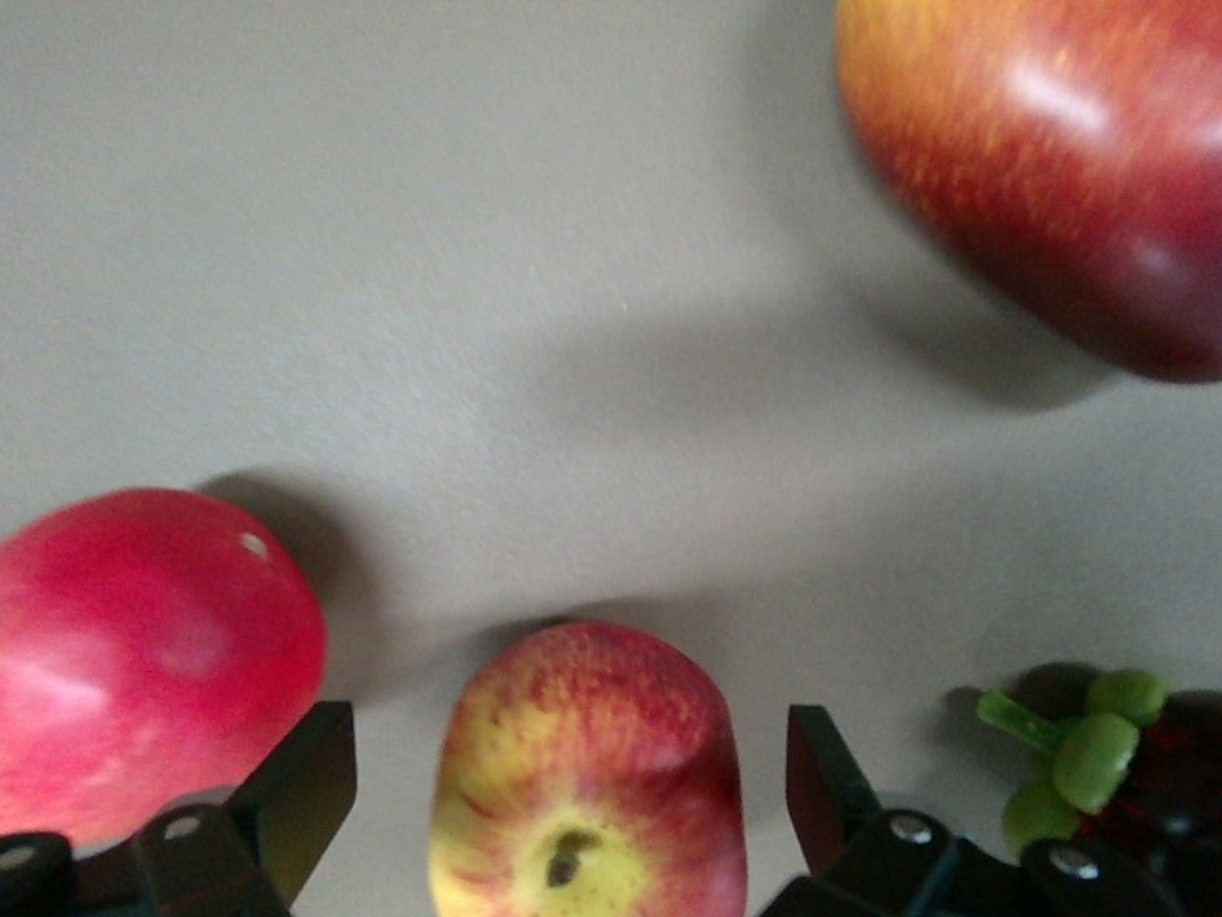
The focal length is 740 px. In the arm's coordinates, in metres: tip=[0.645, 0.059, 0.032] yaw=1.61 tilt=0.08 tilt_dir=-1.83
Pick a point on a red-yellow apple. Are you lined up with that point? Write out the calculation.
Red-yellow apple: at (587, 801)
Spot straight below the gripper: (570, 746)
Gap right in the picture ~ 0.007 m
Gap up in the picture ~ 0.002 m
Picture right, in the arm's axes = (cos(yaw), sin(yaw)) = (cos(1.61), sin(1.61)) = (-0.039, 0.999)
Picture up, in the arm's axes = (-sin(yaw), cos(yaw)) = (-0.999, -0.039)
Move = gap right * picture right + gap up * picture up = 0.007 * (-0.039, 0.999) + 0.002 * (-0.999, -0.039) = (-0.002, 0.007) m
Goal = tip + move = (0.645, 0.059) + (-0.002, 0.007) = (0.643, 0.066) m
Distance to move = sqrt((-0.002)**2 + 0.007**2) = 0.007 m
Lined up (within 0.02 m)? 0.007 < 0.02, so yes
